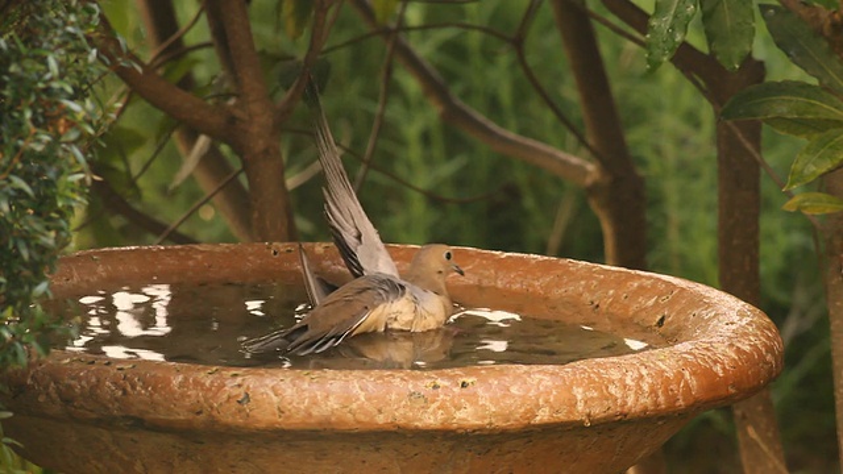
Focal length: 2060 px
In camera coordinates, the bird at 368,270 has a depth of 179.6 centimetres.
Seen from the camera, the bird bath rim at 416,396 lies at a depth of 139.8 centimetres.
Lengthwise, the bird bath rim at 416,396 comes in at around 54.0 centimetres.
